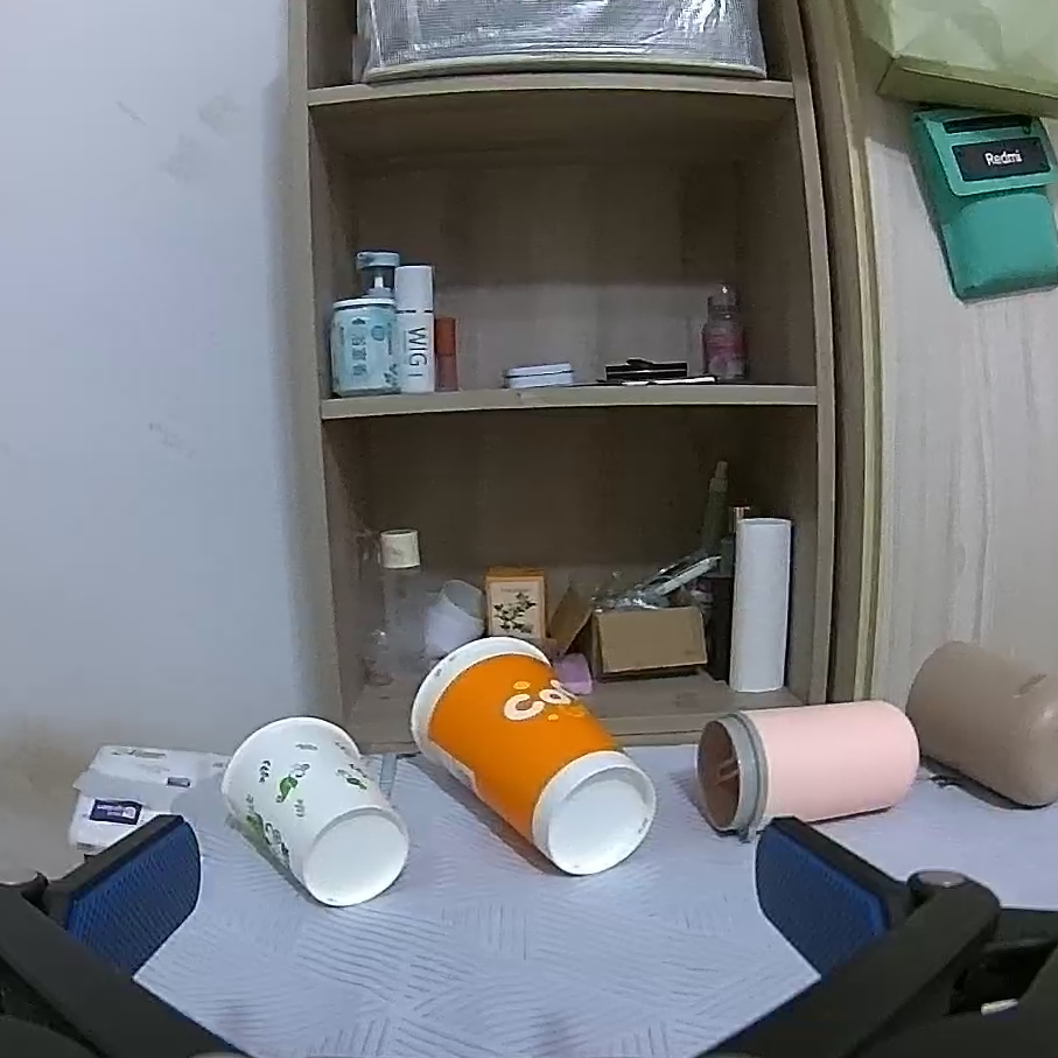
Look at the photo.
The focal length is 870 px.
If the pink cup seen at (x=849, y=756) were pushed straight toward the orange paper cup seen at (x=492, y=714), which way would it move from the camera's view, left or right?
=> left
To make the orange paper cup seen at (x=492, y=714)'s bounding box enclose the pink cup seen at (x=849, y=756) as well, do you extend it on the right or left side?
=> right
